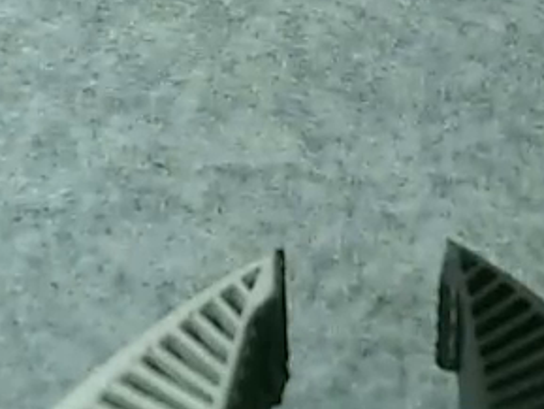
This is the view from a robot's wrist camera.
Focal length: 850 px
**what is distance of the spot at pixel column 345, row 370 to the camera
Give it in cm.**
19.6 cm

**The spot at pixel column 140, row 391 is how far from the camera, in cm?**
10.0 cm

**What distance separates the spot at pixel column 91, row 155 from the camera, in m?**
0.204 m

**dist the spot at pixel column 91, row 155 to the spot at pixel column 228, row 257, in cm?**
4.0 cm

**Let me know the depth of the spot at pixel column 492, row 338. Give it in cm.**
10.5 cm

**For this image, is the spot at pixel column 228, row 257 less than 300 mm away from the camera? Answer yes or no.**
yes

